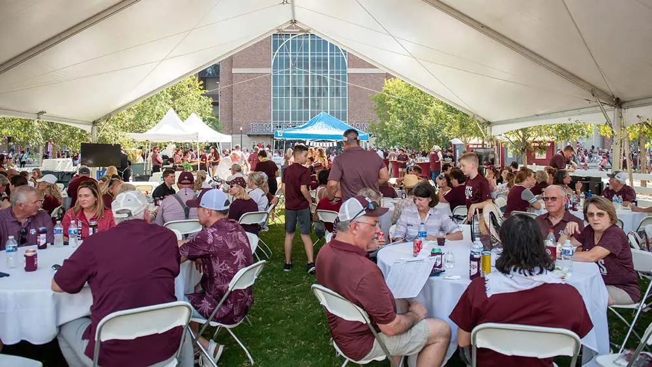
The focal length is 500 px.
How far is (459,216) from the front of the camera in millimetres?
7172

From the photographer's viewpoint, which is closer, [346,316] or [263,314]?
[346,316]

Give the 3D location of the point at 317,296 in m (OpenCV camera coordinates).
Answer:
(-0.05, 0.68, 3.04)

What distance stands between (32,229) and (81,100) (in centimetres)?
811

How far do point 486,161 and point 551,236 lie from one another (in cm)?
1503

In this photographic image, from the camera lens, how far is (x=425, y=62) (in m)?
11.3

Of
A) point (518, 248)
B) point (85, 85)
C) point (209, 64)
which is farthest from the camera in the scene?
point (209, 64)

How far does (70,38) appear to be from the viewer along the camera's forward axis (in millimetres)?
7816

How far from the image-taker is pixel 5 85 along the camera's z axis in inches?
327

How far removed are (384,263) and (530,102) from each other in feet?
28.9

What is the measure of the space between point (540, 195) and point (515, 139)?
1507cm

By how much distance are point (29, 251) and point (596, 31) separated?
22.2 ft

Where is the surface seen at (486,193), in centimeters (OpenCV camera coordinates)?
(183, 11, 574)

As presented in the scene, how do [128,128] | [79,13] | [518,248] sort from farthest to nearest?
[128,128], [79,13], [518,248]

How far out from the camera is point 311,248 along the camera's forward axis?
265 inches

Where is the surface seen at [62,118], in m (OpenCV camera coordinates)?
(-6.43, -1.59, 12.34)

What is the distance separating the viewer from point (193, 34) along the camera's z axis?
34.2 feet

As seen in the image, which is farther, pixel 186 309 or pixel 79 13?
pixel 79 13

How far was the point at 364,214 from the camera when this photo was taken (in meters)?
2.92

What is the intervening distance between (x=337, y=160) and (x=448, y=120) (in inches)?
775

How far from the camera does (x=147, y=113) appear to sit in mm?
26469

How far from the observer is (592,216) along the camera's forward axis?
12.9 feet

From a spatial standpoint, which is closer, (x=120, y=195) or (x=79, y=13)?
(x=120, y=195)
